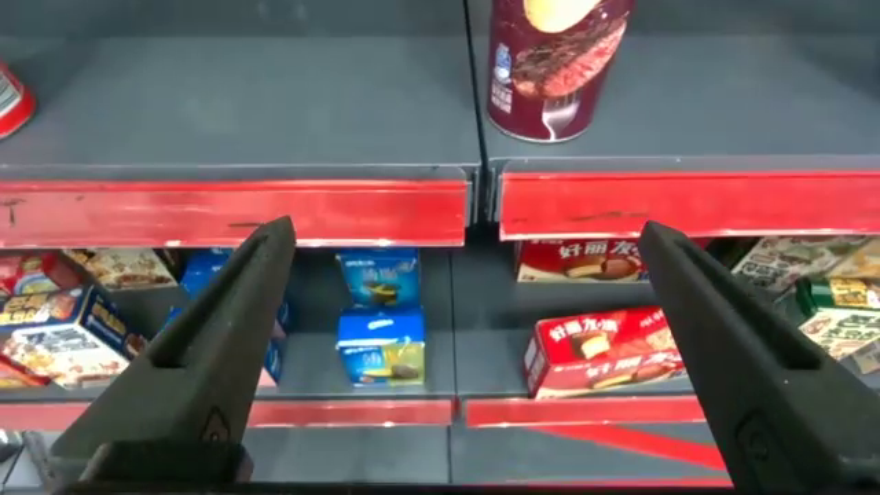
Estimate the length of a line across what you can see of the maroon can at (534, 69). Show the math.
True size ≈ 6.2 cm
Endpoints: (490, 68), (607, 72)
Size in pixels = √((607 - 490)² + (72 - 68)²) = 117 px
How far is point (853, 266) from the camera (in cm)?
58.8
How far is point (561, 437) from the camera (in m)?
0.845
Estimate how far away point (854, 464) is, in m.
0.060
